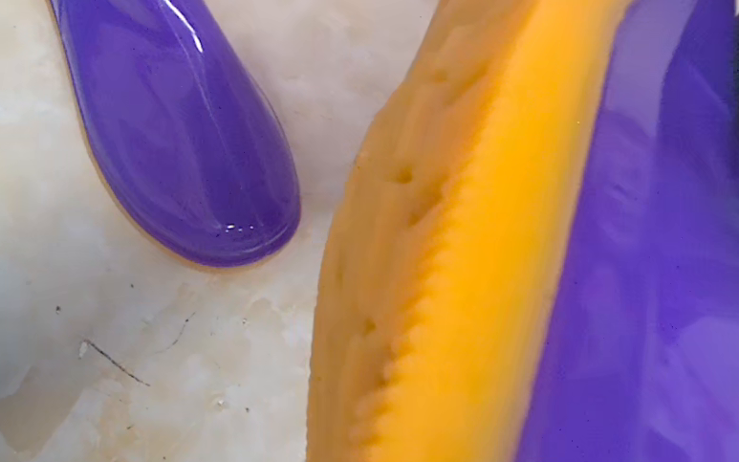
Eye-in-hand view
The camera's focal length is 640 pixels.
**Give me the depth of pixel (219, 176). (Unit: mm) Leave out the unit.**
288

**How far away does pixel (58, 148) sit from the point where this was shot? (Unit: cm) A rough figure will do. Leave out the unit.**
31

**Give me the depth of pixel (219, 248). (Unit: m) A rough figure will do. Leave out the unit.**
0.29

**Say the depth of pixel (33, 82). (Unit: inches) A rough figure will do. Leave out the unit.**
13

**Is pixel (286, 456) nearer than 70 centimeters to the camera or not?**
yes

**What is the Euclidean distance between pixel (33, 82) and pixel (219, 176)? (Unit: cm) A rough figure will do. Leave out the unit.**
12

